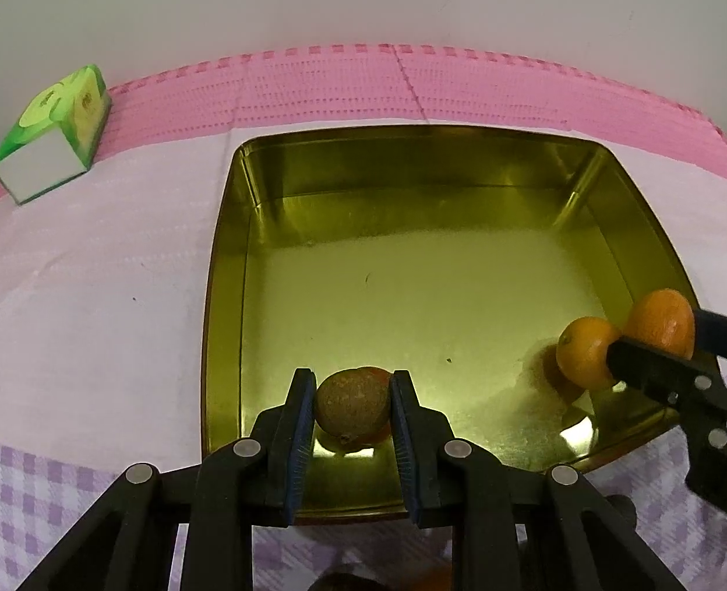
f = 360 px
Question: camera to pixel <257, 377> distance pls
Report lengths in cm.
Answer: The depth is 16.0 cm.

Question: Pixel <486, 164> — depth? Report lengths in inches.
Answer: The camera is 8.1 in from pixel <486, 164>.

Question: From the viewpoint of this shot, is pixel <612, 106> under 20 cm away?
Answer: nope

